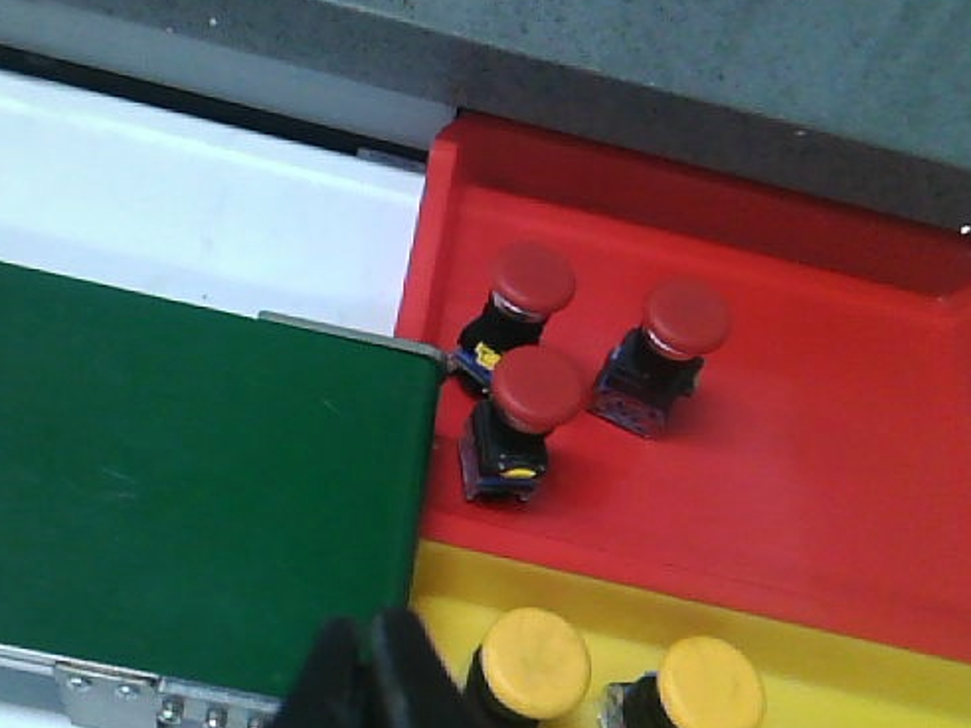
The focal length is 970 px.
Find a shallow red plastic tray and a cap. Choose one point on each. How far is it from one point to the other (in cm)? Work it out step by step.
Shallow red plastic tray: at (821, 489), depth ≈ 47.5 cm
Cap: at (708, 681), depth ≈ 33.6 cm
Offset across the image ≈ 11.8 cm
Depth offset = 47.5 - 33.6 = 13.9 cm
Total distance = √(offset across the image² + depth offset²) = √(11.8² + 13.9²) = 18.2 cm
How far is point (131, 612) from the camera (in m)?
0.32
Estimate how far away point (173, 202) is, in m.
0.51
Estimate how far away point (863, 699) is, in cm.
41.9
